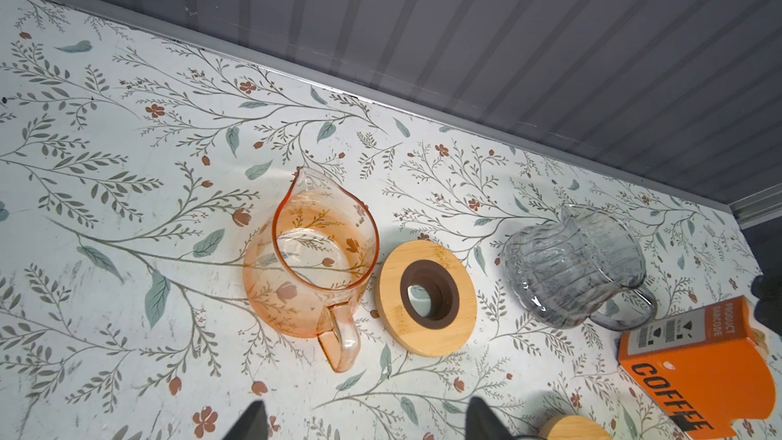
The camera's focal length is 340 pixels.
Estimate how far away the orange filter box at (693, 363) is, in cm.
33.2
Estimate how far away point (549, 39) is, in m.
0.399
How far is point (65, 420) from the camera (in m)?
0.213
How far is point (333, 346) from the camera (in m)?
0.254
